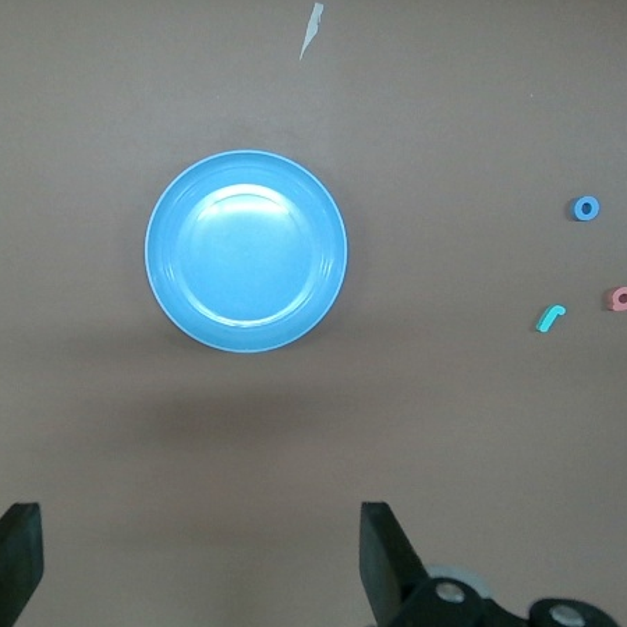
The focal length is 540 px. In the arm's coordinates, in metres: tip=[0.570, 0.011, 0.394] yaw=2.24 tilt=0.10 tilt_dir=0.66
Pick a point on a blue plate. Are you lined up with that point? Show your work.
Blue plate: at (247, 240)
Where the gripper would land: (227, 298)
Offset right in the image ≈ 0.021 m
Offset up in the image ≈ 0.059 m
Image right, in the arm's axes = (cos(yaw), sin(yaw)) = (cos(2.24), sin(2.24)) = (-0.620, 0.784)
Image up, in the arm's axes = (-sin(yaw), cos(yaw)) = (-0.784, -0.620)
Move = offset right · image right + offset up · image up = 0.021 · (-0.620, 0.784) + 0.059 · (-0.784, -0.620) = (-0.059, -0.020) m
Target = tip + move = (0.570, 0.011) + (-0.059, -0.020) = (0.511, -0.009) m
Length of the move = √((-0.059)² + (-0.020)²) = 0.062 m
Lined up (within 0.02 m)? 0.062 ≥ 0.02, so no
